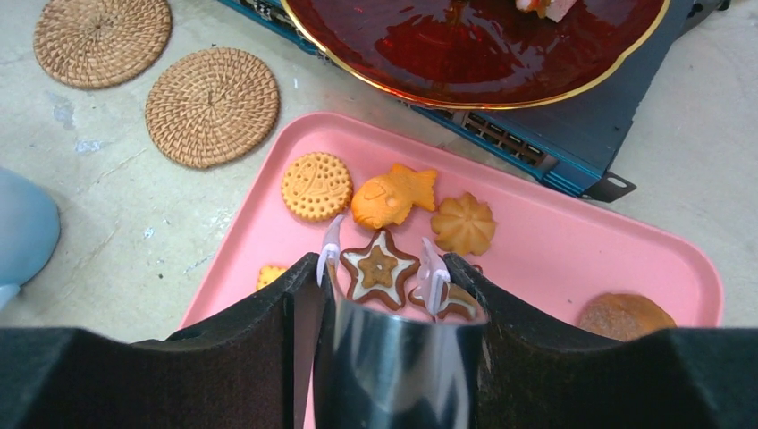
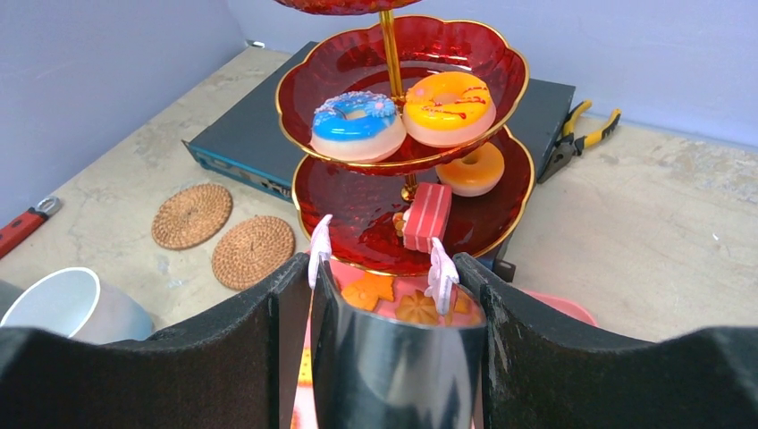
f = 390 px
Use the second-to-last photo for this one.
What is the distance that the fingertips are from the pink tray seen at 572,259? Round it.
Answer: 16cm
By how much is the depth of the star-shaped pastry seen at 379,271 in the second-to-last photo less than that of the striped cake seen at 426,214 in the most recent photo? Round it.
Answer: 12cm
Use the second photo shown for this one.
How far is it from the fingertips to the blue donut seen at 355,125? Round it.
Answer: 14cm
